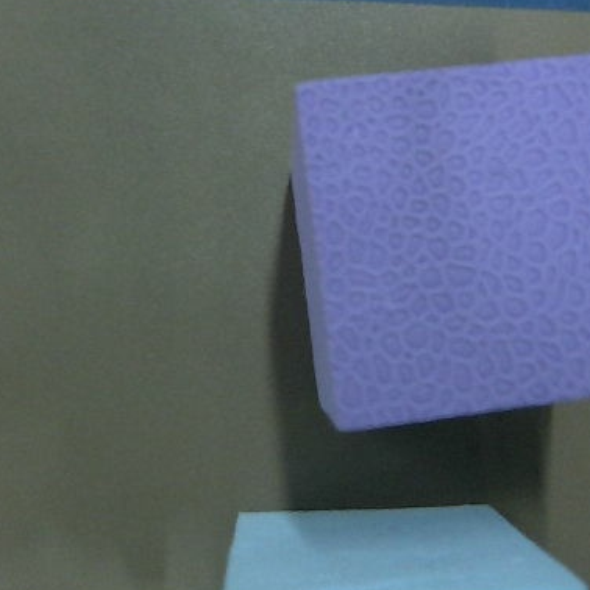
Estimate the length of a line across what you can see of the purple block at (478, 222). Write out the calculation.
True size ≈ 6.0 cm
Opposite edges: (457, 68), (504, 408)
Apparent size = sqrt((504 - 457)^2 + (408 - 68)^2) = 343 px
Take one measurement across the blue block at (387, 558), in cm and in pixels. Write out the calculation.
True size ≈ 6.0 cm
Opposite edges: (230, 558), (551, 558)
Apparent size = 551 - 230 = 321 px
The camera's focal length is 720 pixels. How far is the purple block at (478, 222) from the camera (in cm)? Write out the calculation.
Distance = focal length * true size / apparent size = 720 * 6.0 / 343 = 12.6 cm
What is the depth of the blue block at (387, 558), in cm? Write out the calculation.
Distance = focal length * true size / apparent size = 720 * 6.0 / 321 = 13.5 cm
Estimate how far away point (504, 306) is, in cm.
12.4
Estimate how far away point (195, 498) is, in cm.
17.5
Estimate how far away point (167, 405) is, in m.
0.178
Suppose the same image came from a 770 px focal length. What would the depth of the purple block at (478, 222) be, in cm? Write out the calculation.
Distance = focal length * true size / apparent size = 770 * 6.0 / 343 = 13.5 cm
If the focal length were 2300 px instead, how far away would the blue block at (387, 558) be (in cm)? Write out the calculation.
Distance = focal length * true size / apparent size = 2300 * 6.0 / 321 = 43.0 cm
